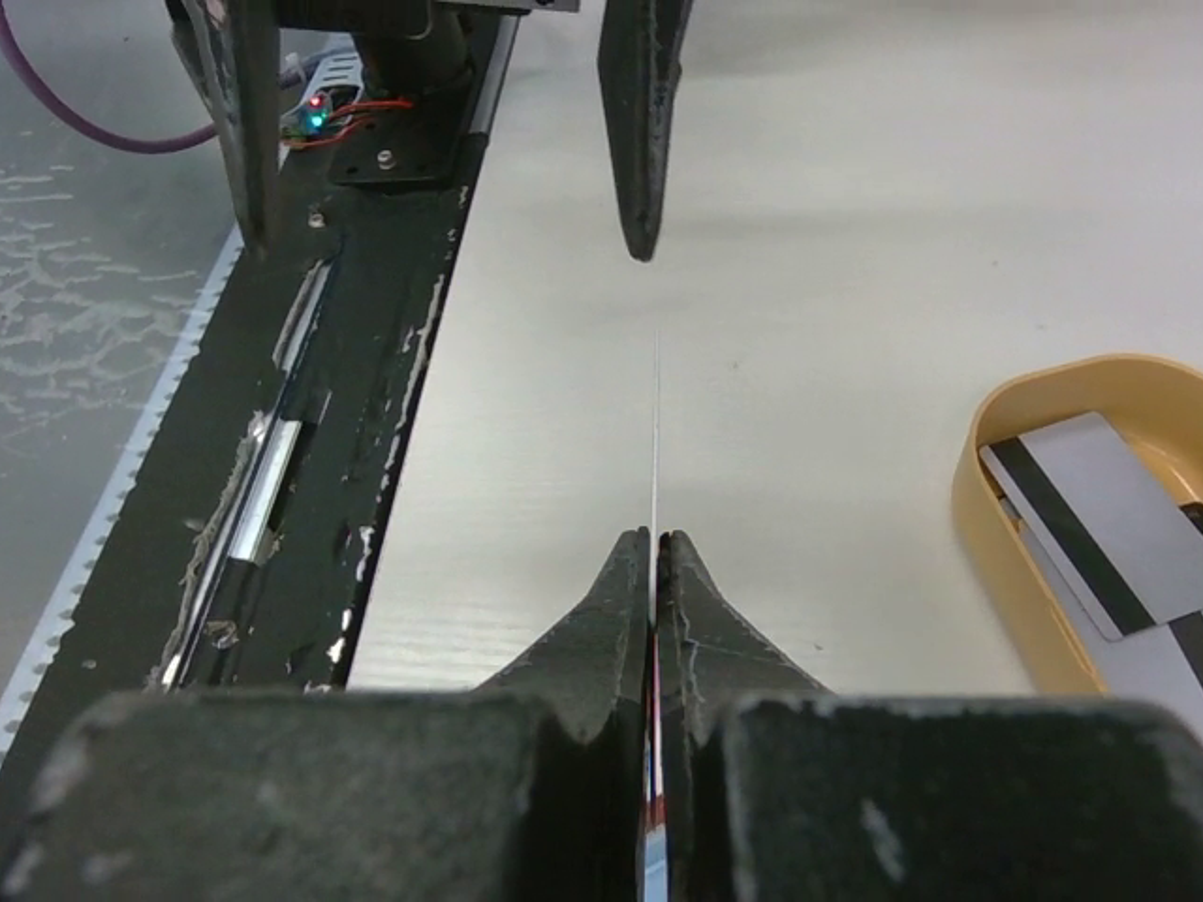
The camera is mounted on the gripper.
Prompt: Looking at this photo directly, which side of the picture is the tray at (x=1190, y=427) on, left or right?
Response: right

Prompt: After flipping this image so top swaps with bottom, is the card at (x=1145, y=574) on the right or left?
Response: right

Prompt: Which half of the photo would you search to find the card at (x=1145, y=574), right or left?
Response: right

